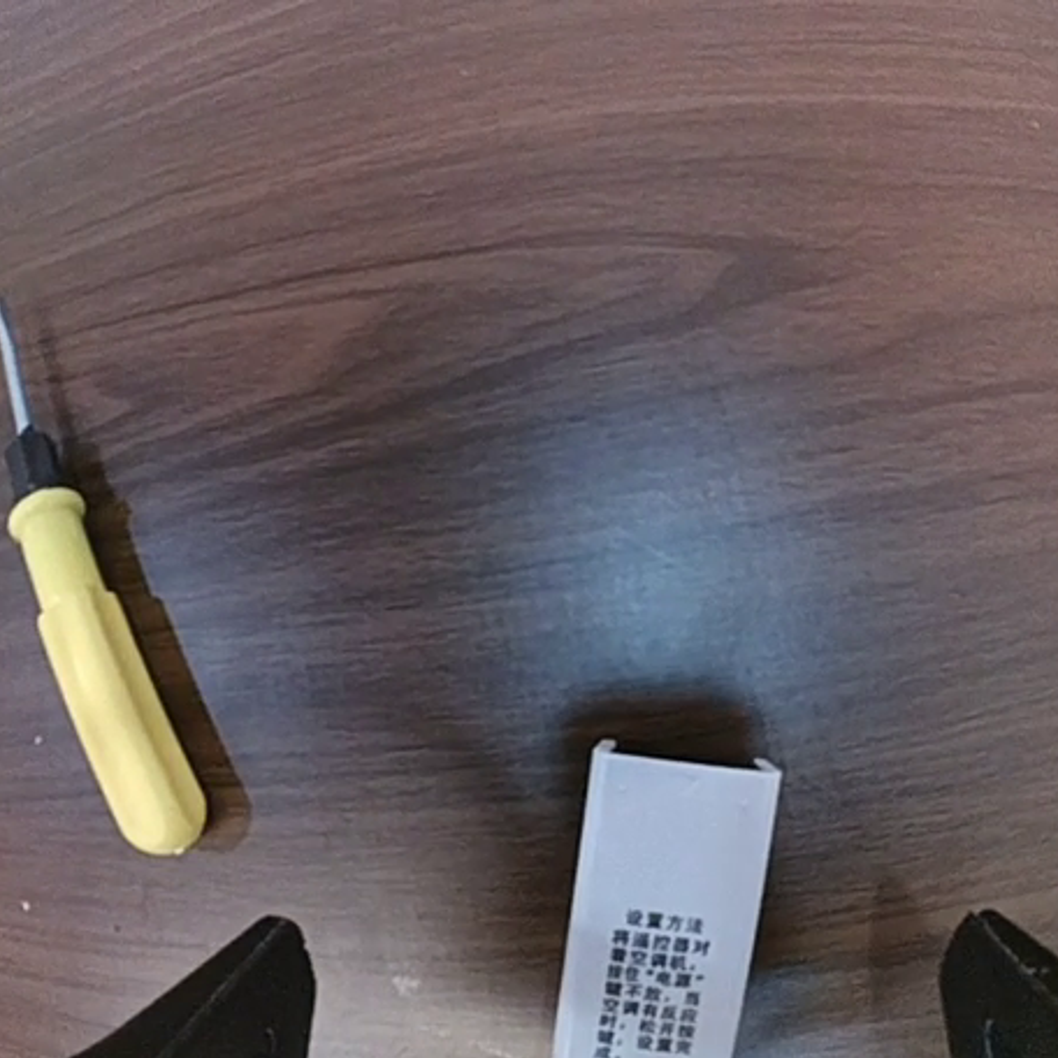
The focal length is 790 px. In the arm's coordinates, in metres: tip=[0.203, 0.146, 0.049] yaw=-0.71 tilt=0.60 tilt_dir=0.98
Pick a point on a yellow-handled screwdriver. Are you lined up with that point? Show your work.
Yellow-handled screwdriver: at (124, 729)
Spot straight below the gripper: (637, 940)
Gap right in the image: about -0.099 m
Gap up in the image: about 0.029 m
Image right, in the arm's axes = (cos(yaw), sin(yaw)) = (cos(-0.71), sin(-0.71)) = (0.758, -0.652)
Image up, in the arm's axes = (-sin(yaw), cos(yaw)) = (0.652, 0.758)
Move = gap right * image right + gap up * image up = -0.099 * (0.758, -0.652) + 0.029 * (0.652, 0.758) = (-0.056, 0.087) m
Target = tip + move = (0.203, 0.146) + (-0.056, 0.087) = (0.147, 0.233) m
Distance to move = sqrt((-0.056)^2 + 0.087^2) = 0.103 m
Lined up (within 0.02 m)? 0.103 >= 0.02, so no
